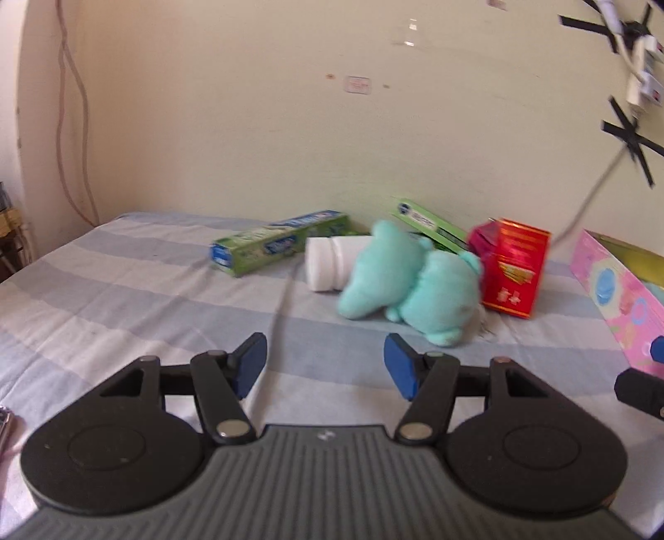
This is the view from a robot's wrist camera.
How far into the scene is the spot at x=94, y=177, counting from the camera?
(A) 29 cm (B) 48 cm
B
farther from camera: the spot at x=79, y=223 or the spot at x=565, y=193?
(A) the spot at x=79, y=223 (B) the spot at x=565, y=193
A
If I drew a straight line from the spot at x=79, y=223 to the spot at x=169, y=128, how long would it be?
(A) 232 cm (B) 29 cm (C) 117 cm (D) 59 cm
B
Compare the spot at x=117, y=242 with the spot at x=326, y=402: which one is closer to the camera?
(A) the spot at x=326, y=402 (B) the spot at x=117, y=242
A
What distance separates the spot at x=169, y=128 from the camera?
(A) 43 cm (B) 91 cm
A
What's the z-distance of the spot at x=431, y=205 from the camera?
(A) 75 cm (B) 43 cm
B
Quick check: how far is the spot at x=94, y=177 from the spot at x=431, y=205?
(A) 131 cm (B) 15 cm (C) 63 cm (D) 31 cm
C
